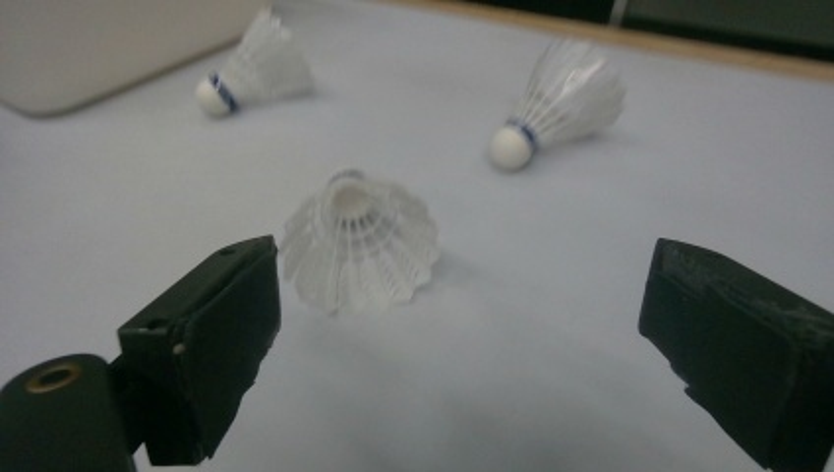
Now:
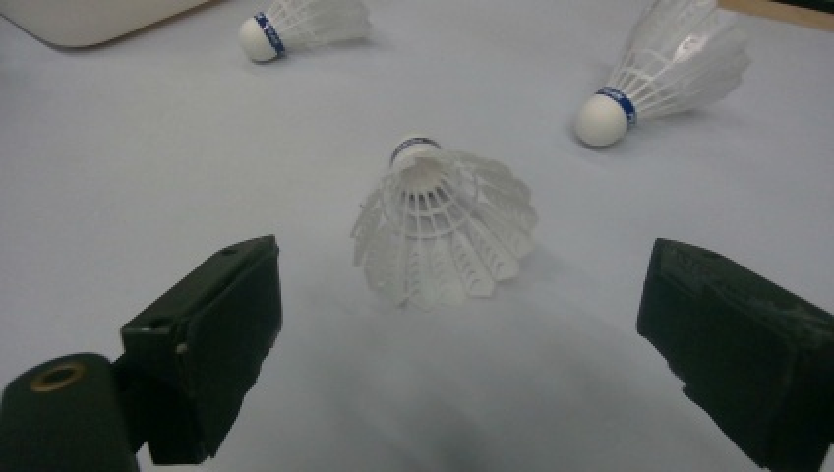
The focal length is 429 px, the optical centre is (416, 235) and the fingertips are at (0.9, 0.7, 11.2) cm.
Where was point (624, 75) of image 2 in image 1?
[527, 106]
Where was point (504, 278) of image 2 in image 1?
[420, 284]
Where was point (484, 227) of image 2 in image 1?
[403, 243]
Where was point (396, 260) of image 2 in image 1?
[327, 276]
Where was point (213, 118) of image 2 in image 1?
[172, 169]
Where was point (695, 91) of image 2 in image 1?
[586, 117]
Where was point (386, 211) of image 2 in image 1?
[318, 235]
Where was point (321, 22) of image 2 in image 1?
[269, 79]
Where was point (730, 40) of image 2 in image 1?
[607, 72]
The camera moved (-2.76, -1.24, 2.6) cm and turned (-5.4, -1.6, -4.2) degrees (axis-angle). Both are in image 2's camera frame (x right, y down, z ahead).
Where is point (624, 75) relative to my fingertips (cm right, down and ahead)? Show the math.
In image 1: (527, 106)
Lens distortion: small
Corrected for the turn = (527, 106) rotated by (5.4, 1.6, 4.2) degrees = (555, 69)
Shift in x = 555 − 624 = -69 px
Pixels from centre = 555 − 416 = 139 px
Depth = (focal length × move right − pixels from centre × move ahead) ÷ shift = (429 × (-2.76) − 139 × 2.6) ÷ (-69) = (-1184.04 − 361.4) ÷ (-69) = -1545.44 ÷ (-69) = 22.4 cm
Right of the camera = (x − centre x) × depth ÷ focal length = (624 − 416) × 22.4 ÷ 429 = 10.9 cm
Down from the camera = (y − centre y) × depth ÷ focal length = (75 − 235) × 22.4 ÷ 429 = -8.4 cm
From the fingertips = (right, down, depth) − fingertips = (10.9, -8.4, 22.4) − (0.9, 0.7, 11.2) = (10.0, -9.1, 11.2) cm
Is that point where the fingertips would close? no
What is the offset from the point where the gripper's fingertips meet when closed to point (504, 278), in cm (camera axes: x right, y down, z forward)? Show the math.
In image 1: (420, 284)
Lens distortion: small
Corrected for the turn = (420, 284) rotated by (5.4, 1.6, 4.2) degrees = (430, 244)
Shift in x = 430 − 504 = -74 px
Pixels from centre = 430 − 416 = 14 px
Depth = (focal length × move right − pixels from centre × move ahead) ÷ shift = (429 × (-2.76) − 14 × 2.6) ÷ (-74) = (-1184.04 − 36.4) ÷ (-74) = -1220.44 ÷ (-74) = 16.5 cm
Right of the camera = (x − centre x) × depth ÷ focal length = (504 − 416) × 16.5 ÷ 429 = 3.4 cm
Down from the camera = (y − centre y) × depth ÷ focal length = (278 − 235) × 16.5 ÷ 429 = 1.7 cm
From the fingertips = (right, down, depth) − fingertips = (3.4, 1.7, 16.5) − (0.9, 0.7, 11.2) = (2.5, 1.0, 5.3) cm
Is that point where the fingertips would close? no
